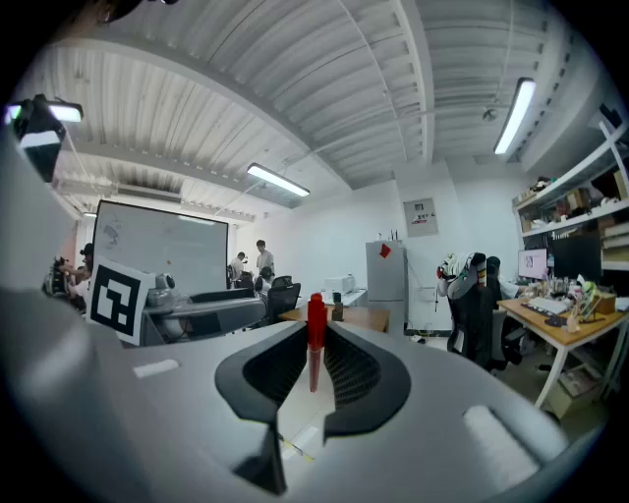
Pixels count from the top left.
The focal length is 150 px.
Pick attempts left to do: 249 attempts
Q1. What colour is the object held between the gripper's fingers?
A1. The object between the fingers is red.

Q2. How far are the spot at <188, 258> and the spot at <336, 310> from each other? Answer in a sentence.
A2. I get 1.36 m.

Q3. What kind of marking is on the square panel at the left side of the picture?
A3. A black and white square code

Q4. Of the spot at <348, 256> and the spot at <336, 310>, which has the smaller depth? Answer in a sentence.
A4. The spot at <336, 310> is in front.

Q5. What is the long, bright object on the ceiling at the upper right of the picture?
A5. It is a ceiling light.

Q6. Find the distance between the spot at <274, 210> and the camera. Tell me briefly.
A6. Estimated at 4.17 m.

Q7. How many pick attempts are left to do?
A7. There are 249 attempts left to do.

